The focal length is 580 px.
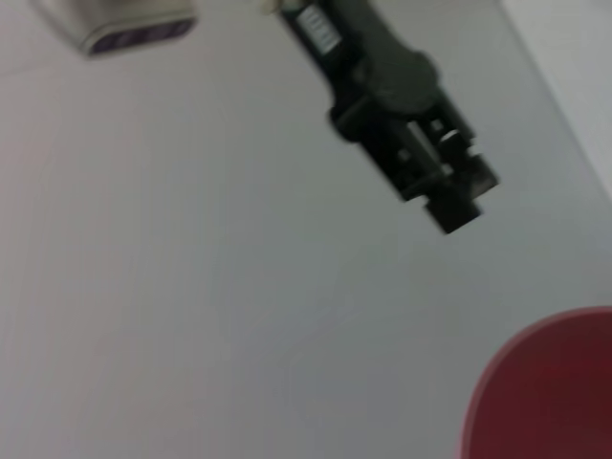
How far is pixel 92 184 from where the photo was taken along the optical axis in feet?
1.774

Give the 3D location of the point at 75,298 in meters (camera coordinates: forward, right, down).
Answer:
(0.503, -0.193, 0.057)

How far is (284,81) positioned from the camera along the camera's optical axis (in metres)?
0.577

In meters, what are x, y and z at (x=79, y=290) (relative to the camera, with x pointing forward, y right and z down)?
(0.506, -0.189, 0.050)

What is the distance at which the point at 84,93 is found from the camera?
0.578 metres

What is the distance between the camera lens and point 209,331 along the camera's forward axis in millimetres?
488

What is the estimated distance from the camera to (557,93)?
55.5cm

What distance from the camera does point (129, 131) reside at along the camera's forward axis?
56.0 cm

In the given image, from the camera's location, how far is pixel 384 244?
1.674 feet

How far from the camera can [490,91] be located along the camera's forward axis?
569 millimetres

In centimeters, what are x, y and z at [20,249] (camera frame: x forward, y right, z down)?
(52.2, -24.8, 1.5)

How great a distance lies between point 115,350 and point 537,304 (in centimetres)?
34.9

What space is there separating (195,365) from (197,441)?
58 millimetres

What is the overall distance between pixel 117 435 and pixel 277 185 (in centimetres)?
24.8

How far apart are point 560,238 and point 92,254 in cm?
40.7

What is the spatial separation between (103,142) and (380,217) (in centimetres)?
27.0

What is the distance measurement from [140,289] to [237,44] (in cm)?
26.7

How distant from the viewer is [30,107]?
0.574m
